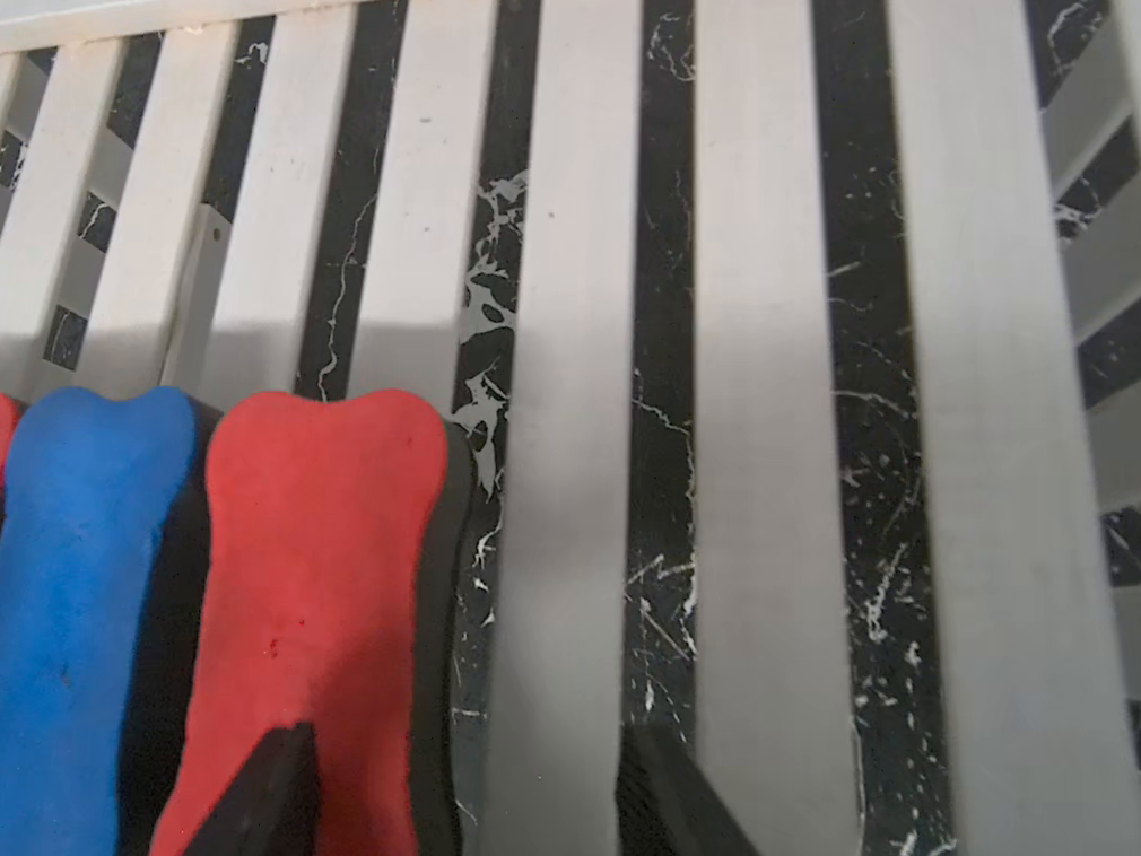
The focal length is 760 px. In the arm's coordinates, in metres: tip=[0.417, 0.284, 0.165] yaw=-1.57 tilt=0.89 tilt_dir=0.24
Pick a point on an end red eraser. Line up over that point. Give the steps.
End red eraser: at (325, 584)
Spot straight below the gripper: (508, 753)
Error right in the image ≈ -0.019 m
Error up in the image ≈ 0.020 m
Image right, in the arm's axes = (cos(yaw), sin(yaw)) = (cos(-1.57), sin(-1.57)) = (0.001, -1.000)
Image up, in the arm's axes = (-sin(yaw), cos(yaw)) = (1.000, 0.001)
Move = error right * image right + error up * image up = -0.019 * (0.001, -1.000) + 0.020 * (1.000, 0.001) = (0.020, 0.019) m
Goal = tip + move = (0.417, 0.284) + (0.020, 0.019) = (0.437, 0.303) m
Length of the move = sqrt(0.020^2 + 0.019^2) = 0.028 m
Lined up before the move (within 0.02 m)? 0.028 >= 0.02, so no
